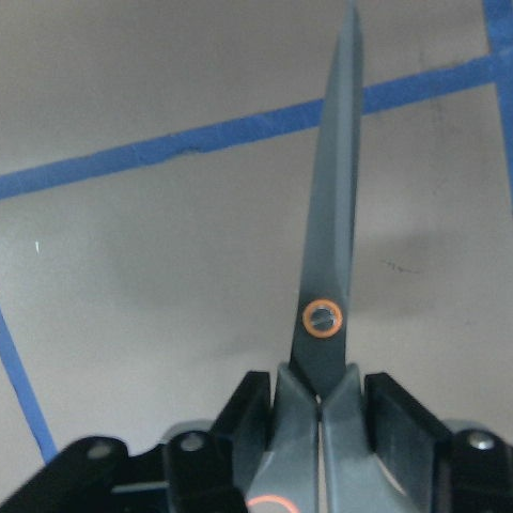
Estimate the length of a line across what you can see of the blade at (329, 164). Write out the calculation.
True size ≈ 11.1 cm
Opposite edges: (315, 393), (338, 36)
Size in pixels = √((338 - 315)² + (393 - 36)²) = 358 px
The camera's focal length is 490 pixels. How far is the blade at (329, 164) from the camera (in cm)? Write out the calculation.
Distance = focal length · true size / size in pixels = 490 · 11.1 / 358 = 15.2 cm
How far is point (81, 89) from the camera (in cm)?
20.9
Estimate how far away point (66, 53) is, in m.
0.206
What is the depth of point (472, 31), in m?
0.188
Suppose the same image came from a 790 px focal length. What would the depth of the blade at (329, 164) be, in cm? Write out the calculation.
Distance = focal length · true size / size in pixels = 790 · 11.1 / 358 = 24.5 cm
